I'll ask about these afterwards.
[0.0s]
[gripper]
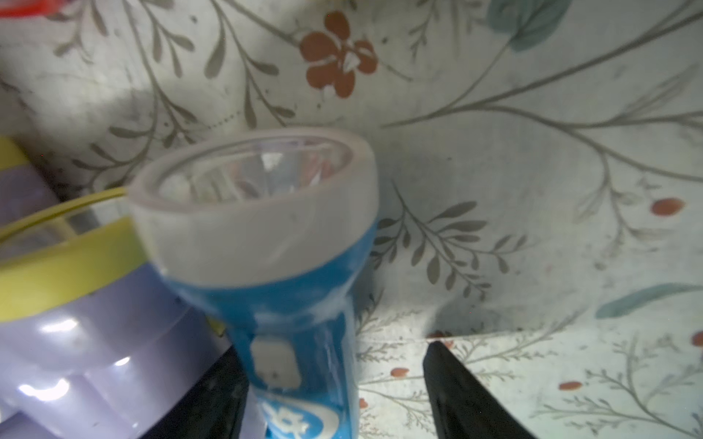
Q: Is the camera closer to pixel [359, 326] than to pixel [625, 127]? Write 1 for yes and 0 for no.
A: 0
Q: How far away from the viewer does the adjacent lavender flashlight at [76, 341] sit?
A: Approx. 57 millimeters.
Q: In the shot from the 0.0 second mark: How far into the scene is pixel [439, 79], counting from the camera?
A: Approx. 66 millimeters.
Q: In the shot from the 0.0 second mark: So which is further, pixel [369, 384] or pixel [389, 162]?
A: Pixel [369, 384].
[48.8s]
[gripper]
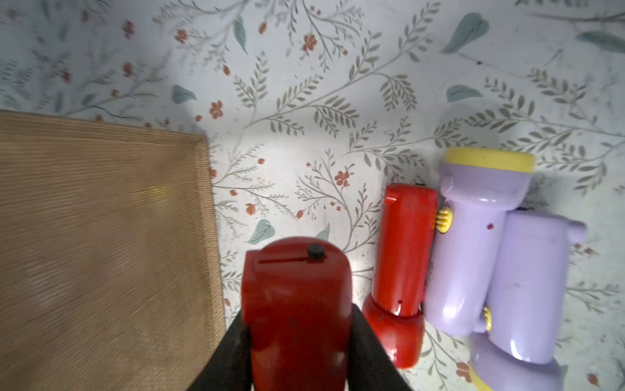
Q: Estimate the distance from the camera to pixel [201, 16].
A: Approx. 216 millimeters.
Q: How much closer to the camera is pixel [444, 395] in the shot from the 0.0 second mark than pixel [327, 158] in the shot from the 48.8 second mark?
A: 120 millimeters.
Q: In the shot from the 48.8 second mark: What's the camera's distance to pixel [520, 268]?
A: Approx. 136 millimeters.
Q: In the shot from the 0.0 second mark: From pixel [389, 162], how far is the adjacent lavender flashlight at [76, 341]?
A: Approx. 89 millimeters.
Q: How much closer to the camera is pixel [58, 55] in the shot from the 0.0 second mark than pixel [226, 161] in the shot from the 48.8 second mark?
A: 154 millimeters.
